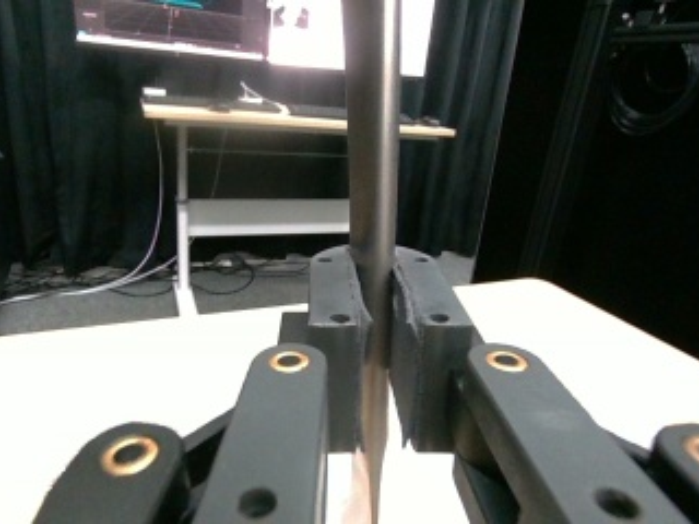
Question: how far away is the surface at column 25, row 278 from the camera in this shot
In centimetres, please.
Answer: Roughly 171 cm.

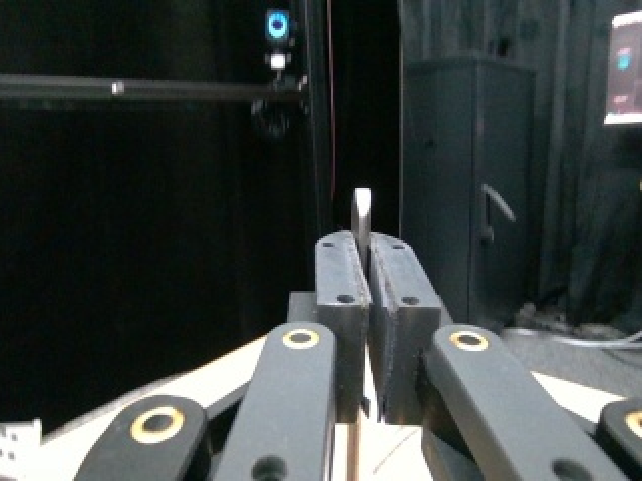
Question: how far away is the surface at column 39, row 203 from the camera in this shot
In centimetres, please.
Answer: Roughly 102 cm.

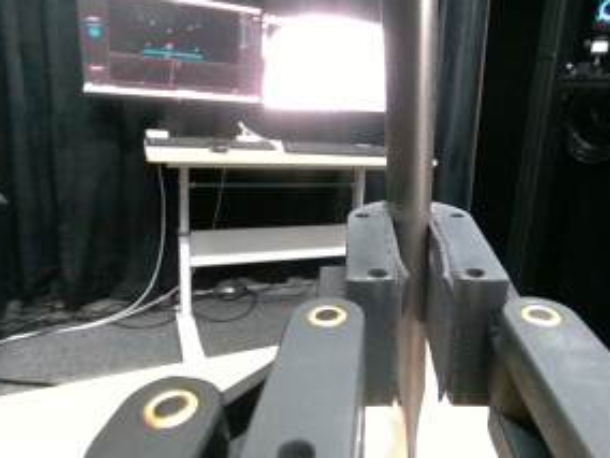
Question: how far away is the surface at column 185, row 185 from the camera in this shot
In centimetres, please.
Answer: Roughly 175 cm.

